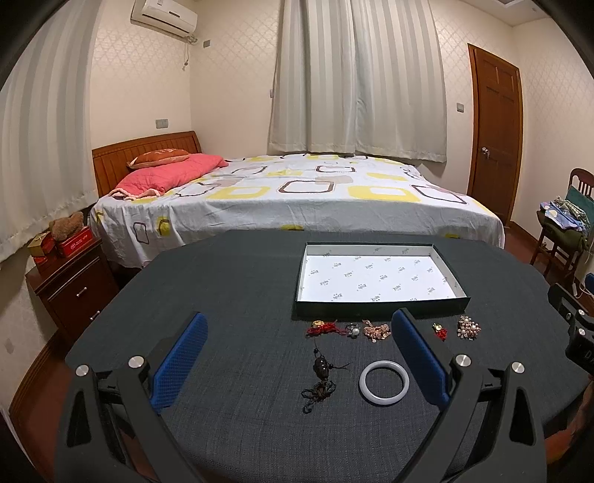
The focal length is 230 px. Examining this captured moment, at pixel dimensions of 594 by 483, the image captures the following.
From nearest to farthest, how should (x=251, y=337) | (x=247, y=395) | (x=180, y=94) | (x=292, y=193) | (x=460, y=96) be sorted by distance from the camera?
(x=247, y=395) → (x=251, y=337) → (x=292, y=193) → (x=460, y=96) → (x=180, y=94)

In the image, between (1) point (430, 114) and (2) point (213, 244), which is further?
(1) point (430, 114)

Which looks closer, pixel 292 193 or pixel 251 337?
pixel 251 337

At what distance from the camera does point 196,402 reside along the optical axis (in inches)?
9.08

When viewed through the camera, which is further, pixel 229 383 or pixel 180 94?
pixel 180 94

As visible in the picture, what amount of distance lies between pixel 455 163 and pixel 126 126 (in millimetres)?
2965

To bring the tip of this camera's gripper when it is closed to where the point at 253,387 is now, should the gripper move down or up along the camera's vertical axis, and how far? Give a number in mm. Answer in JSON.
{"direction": "down", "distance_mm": 151}

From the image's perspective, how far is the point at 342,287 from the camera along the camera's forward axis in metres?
0.441

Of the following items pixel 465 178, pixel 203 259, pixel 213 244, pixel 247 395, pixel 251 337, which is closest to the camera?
pixel 247 395

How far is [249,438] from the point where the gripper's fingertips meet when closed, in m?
0.207

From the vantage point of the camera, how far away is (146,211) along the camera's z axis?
856 mm

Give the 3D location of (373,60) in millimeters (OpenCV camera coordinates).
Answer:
(648, -1668, 1410)

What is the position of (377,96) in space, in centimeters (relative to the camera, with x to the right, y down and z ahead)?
(67.4, -133.4, 158.1)

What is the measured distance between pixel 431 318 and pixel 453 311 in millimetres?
56

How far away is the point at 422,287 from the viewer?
42.1 centimetres

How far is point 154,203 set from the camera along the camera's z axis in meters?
0.869

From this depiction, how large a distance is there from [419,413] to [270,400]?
19.4 cm

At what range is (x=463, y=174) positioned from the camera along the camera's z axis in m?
1.810

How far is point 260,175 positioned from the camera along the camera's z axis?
3.956 ft

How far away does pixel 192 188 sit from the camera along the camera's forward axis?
1.030m

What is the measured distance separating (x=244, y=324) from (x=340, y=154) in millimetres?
1896

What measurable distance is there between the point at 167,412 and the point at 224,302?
241mm

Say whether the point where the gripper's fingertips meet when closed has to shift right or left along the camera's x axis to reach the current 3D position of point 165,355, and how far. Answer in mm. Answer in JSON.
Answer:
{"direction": "left", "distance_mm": 54}

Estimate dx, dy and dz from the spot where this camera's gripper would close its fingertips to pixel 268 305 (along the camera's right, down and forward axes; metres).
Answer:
(-0.057, 0.069, 0.280)

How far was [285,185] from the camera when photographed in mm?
973

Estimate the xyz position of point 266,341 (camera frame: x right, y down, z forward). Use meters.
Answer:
(-0.053, 0.144, 0.334)

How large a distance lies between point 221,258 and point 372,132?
5.857ft
